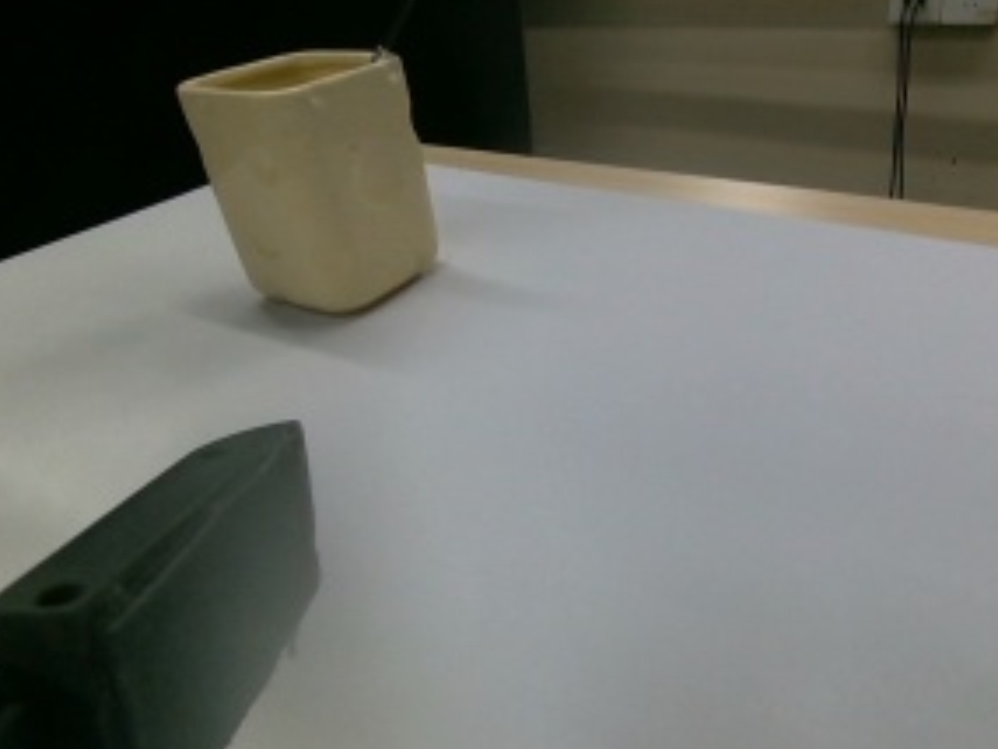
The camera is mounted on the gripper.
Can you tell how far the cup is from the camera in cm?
33.5 centimetres
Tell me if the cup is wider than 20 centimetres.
no
